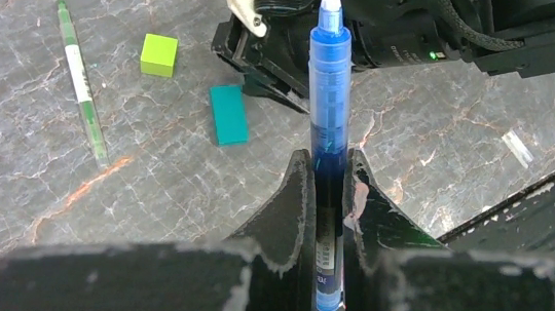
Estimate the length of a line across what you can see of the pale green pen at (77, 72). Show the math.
True size ≈ 14.4 cm
Edge pixels: (58, 0), (103, 168)
Size in the image = √((103 - 58)² + (168 - 0)²) = 174 px
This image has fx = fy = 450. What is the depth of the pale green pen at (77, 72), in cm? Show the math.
Distance from the camera = focal length · true size / size in the image = 450 · 14.4 / 174 = 37.2 cm
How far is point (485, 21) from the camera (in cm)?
21.7
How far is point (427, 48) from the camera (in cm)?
24.1
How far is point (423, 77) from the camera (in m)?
0.47
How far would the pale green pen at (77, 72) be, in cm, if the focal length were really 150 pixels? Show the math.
Distance from the camera = focal length · true size / size in the image = 150 · 14.4 / 174 = 12.4 cm
